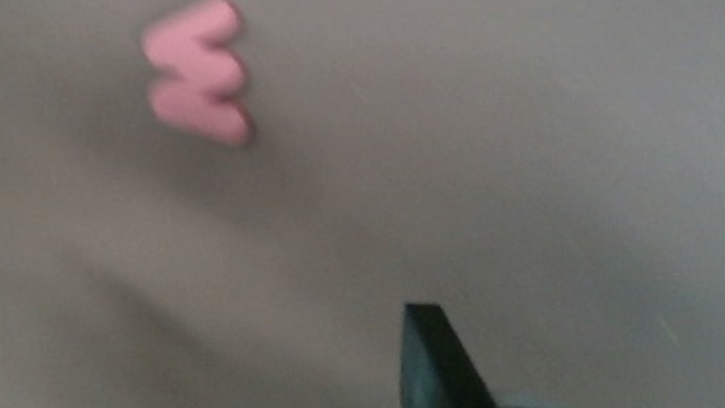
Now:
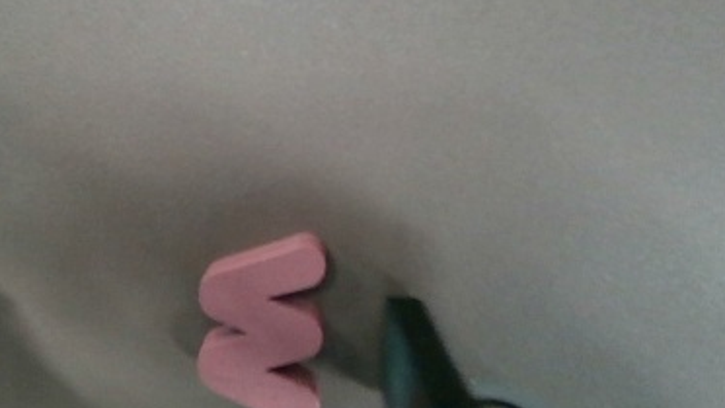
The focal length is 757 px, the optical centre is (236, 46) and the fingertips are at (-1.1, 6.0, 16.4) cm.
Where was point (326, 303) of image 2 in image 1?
[245, 51]
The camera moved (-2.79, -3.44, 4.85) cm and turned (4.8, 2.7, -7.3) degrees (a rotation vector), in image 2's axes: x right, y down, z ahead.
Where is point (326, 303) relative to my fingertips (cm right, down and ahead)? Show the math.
In image 1: (245, 51)
Lens distortion: small
Corrected for the turn = (245, 51) rotated by (-4.8, -2.7, 7.3) degrees = (205, 113)
Shift in y = 113 - 303 = -190 px
Pixels from centre = 113 - 46 = 67 px
Depth = (focal length * move down - pixels from centre * move ahead) / shift = (757 * (-3.44) - 67 * 4.85) / (-190) = (-2604.08 - 324.95) / (-190) = -2929.03 / (-190) = 15.4 cm
Right of the camera = (x - centre x) * depth / focal length = (326 - 236) * 15.4 / 757 = 1.8 cm
Down from the camera = (y - centre y) * depth / focal length = (303 - 46) * 15.4 / 757 = 5.2 cm
From the fingertips = (right, down, depth) - fingertips = (1.8, 5.2, 15.4) - (-1.1, 6.0, 16.4) = (2.9, -0.8, -1.0) cm
Between the fingers? maybe
